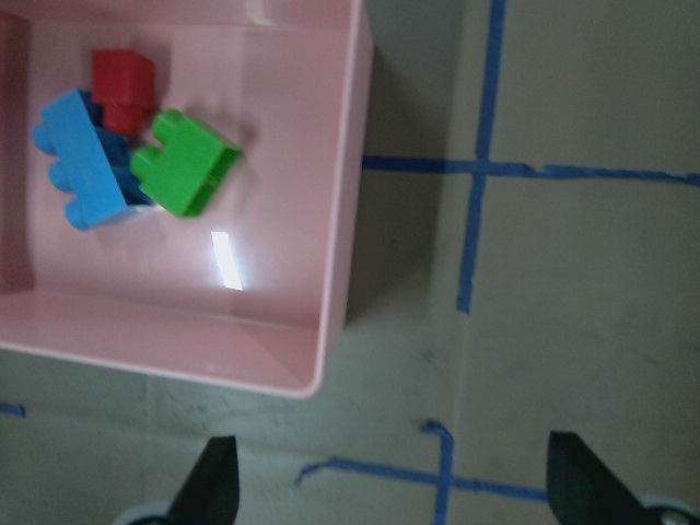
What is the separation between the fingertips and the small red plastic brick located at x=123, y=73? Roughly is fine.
32 cm
